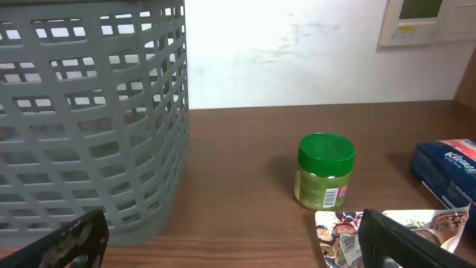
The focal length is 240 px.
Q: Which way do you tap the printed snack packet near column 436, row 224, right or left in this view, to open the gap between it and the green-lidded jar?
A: Right
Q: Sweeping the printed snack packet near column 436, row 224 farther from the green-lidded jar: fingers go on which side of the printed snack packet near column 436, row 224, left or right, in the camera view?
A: Left
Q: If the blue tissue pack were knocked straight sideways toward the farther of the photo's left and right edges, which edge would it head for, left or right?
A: Left
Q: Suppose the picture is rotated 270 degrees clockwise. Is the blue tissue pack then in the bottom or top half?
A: Top
